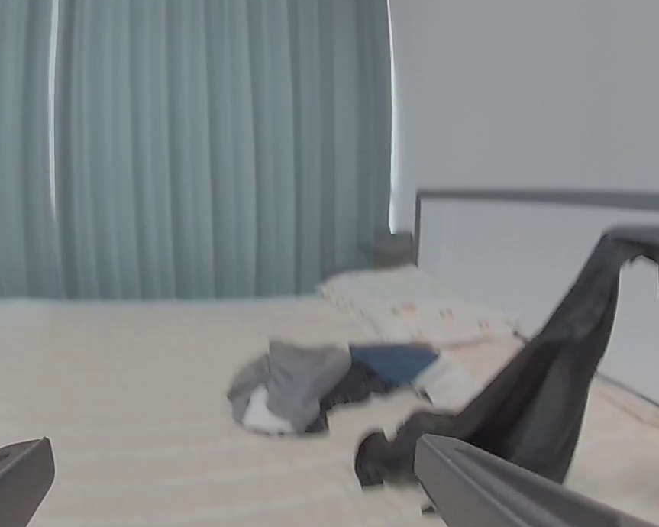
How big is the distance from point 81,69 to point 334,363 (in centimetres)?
176.1

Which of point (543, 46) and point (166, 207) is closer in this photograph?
point (543, 46)

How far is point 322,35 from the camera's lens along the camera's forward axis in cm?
183.6

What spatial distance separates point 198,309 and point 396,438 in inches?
40.54

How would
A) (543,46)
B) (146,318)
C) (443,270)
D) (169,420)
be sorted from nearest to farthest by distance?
(169,420) → (543,46) → (146,318) → (443,270)

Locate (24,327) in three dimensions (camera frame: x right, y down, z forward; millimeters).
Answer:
(-1001, 226, 1055)

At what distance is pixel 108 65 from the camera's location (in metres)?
1.537

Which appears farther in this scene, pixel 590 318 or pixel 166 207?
pixel 166 207

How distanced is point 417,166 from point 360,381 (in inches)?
48.68

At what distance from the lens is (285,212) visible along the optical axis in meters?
1.917

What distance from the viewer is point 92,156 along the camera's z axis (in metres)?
1.585

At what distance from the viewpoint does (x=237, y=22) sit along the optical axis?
5.556 feet

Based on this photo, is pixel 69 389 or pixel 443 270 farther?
pixel 443 270

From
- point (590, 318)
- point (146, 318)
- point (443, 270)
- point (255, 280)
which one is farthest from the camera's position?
point (255, 280)

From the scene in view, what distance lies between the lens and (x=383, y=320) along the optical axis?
118.5 cm

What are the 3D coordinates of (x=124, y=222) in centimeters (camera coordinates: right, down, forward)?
(-95.2, -19.3, 168.4)

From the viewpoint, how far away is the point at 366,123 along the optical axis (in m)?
1.981

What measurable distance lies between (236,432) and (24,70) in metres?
1.918

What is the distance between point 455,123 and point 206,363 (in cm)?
124.7

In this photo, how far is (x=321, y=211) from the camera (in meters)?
1.982

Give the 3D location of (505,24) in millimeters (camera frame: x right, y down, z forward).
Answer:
(604, -749, 1150)

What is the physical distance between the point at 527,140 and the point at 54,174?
1.919 metres

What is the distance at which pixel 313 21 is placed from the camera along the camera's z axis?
1.808m
